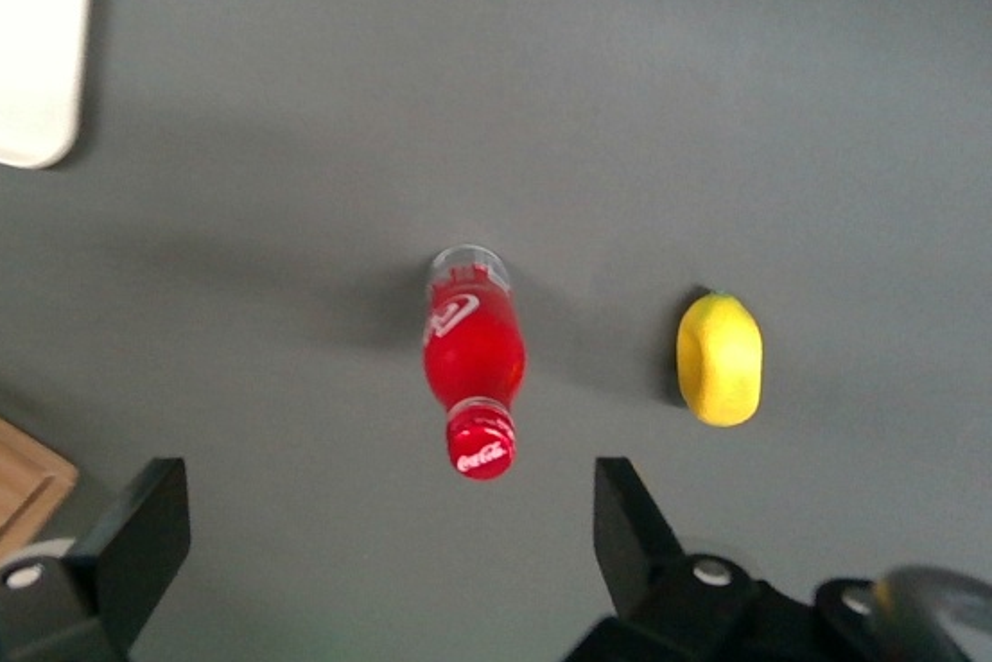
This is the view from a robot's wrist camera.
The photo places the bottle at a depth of 32.6 centimetres.
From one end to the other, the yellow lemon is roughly 8.2 centimetres.
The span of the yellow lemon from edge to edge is 5.1 centimetres.
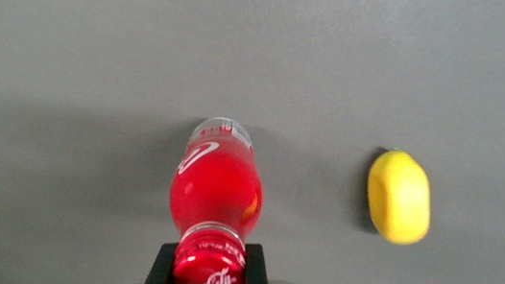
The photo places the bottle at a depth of 17.5 centimetres.
